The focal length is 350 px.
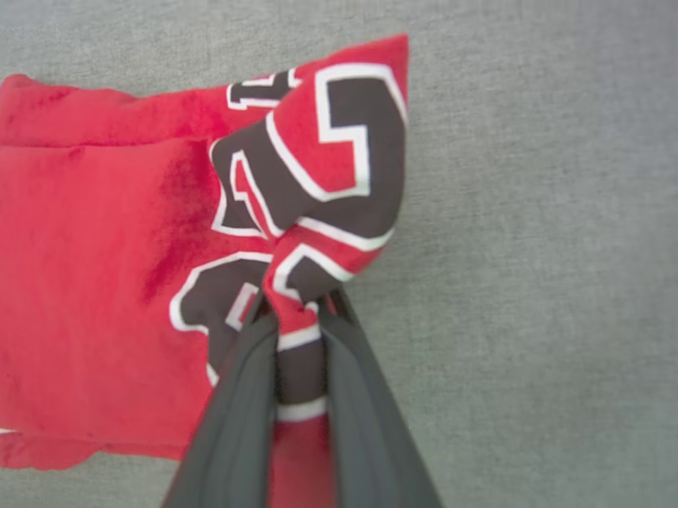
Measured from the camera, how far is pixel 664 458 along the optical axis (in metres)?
0.146

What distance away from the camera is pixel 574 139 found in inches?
5.95

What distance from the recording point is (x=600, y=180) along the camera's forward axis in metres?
0.150

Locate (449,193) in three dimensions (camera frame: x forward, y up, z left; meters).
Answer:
(0.151, 0.025, -0.046)

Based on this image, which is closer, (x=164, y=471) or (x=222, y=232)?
(x=222, y=232)

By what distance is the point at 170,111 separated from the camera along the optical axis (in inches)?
5.36

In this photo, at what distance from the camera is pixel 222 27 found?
16.0cm

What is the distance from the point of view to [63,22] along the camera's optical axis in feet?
0.552

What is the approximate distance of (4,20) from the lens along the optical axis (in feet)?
0.569

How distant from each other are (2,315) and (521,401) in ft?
0.745

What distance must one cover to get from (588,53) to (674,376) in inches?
5.37

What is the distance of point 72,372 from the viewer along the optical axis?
129mm

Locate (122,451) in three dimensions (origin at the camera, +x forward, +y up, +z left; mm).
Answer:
(150, -95, 102)

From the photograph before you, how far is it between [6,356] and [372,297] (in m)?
0.165

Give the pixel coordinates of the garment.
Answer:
(78, 283)

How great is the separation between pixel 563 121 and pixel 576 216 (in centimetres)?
4.0
